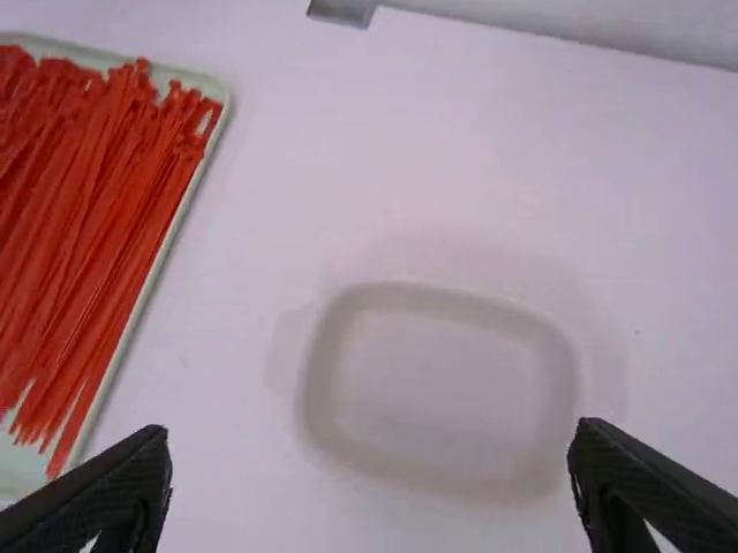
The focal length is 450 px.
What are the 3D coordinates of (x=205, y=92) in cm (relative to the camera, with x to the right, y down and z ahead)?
(-15.3, -17.6, 41.8)

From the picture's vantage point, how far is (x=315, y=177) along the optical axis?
1.289ft

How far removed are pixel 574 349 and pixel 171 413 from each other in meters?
0.298

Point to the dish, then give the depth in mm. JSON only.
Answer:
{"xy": [438, 387], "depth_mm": 337}

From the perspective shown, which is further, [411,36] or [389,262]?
[411,36]

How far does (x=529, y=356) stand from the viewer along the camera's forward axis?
337 millimetres

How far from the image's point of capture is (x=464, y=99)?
16.16 inches

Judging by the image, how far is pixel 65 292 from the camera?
1.204ft

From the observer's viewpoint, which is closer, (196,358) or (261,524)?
(261,524)

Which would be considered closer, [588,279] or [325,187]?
[588,279]

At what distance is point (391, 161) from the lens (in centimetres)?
39.5

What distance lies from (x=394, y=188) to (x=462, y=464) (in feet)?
0.739

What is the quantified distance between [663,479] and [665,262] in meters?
0.355

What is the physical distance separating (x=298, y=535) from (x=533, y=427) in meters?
0.183

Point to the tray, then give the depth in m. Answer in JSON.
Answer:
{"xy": [213, 90], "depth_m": 0.417}

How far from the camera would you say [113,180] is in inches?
15.45

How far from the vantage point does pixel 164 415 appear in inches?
13.47

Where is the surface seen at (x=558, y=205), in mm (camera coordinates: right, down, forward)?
(158, -64, 377)

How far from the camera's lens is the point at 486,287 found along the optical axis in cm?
36.0
